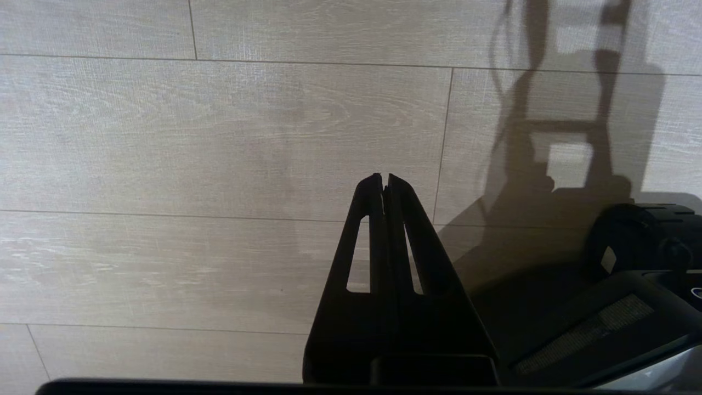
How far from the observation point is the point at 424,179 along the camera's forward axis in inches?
17.68

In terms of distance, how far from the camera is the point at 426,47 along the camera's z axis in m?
0.389

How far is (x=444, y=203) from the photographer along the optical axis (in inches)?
18.17

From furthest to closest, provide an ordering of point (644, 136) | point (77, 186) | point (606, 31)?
point (77, 186) > point (644, 136) > point (606, 31)

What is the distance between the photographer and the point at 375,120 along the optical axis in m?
0.422

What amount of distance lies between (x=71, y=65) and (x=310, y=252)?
14.11 inches

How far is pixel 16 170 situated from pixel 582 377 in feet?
2.171

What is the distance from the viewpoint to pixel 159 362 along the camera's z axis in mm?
586

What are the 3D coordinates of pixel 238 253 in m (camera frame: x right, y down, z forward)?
(-0.159, 0.074, 0.498)

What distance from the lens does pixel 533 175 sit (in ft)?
1.458

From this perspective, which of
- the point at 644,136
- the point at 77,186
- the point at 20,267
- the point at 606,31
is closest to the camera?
the point at 606,31

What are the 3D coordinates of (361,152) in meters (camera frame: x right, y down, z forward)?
(0.011, -0.059, 0.437)

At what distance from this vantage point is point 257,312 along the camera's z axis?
1.768 feet

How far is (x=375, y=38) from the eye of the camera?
38.6 centimetres

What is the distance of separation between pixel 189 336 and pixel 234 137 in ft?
1.111

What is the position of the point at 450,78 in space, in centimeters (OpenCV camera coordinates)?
(11.1, -13.7, 40.1)

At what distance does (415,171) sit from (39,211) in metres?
0.511

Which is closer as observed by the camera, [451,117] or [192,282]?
[451,117]

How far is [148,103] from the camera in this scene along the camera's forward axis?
419mm

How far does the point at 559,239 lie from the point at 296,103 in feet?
1.268

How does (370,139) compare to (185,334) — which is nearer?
(370,139)

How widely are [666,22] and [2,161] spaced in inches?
31.37
